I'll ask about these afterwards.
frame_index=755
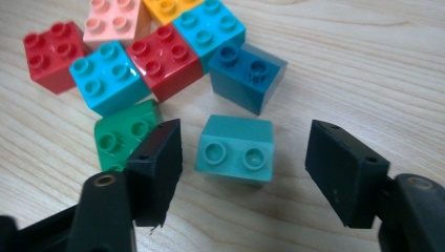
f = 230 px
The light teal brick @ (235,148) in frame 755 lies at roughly 4 inches from the camera.
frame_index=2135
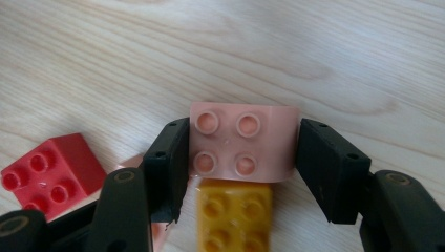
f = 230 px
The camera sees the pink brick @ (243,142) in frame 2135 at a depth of 3 inches.
